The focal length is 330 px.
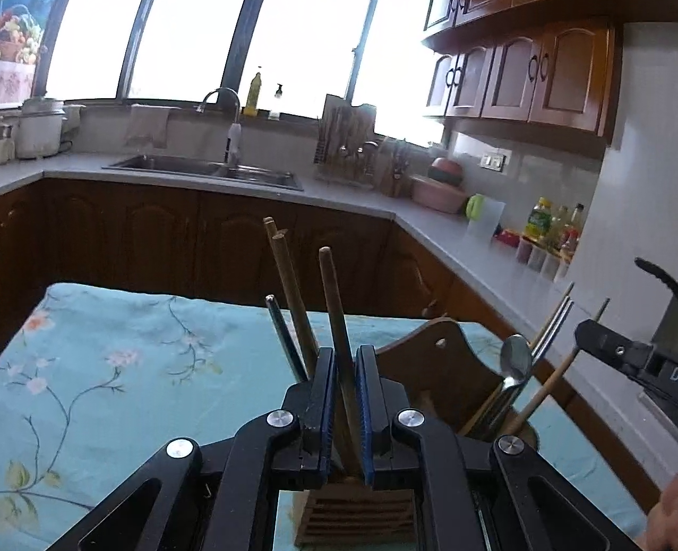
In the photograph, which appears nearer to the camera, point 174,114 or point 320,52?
point 174,114

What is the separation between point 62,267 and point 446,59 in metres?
2.06

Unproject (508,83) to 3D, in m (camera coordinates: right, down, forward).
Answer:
(0.638, -0.722, 0.958)

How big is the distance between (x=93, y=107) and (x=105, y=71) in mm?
284

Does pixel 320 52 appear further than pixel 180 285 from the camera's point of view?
Yes

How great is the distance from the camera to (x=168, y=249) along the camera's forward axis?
109.8 cm

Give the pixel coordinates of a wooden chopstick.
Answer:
(333, 307)

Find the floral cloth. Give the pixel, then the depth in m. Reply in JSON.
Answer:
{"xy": [93, 366], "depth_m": 0.288}

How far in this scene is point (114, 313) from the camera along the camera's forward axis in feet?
1.24

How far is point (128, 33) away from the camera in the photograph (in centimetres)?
118.8

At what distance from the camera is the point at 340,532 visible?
0.18m

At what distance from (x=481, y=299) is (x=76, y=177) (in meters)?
1.38

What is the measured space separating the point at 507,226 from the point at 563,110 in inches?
26.26

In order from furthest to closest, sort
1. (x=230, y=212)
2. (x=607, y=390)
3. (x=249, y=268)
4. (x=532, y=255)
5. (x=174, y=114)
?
(x=174, y=114), (x=249, y=268), (x=230, y=212), (x=532, y=255), (x=607, y=390)

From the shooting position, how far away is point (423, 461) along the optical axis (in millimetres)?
64

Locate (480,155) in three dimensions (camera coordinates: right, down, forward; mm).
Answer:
(755, -643, 1558)

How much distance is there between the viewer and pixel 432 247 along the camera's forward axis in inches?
36.46

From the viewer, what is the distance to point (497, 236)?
1.27 meters

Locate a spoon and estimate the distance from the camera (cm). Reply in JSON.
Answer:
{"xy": [513, 355], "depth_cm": 20.6}

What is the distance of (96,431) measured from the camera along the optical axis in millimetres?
221

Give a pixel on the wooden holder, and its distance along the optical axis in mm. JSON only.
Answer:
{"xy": [358, 514], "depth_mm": 168}
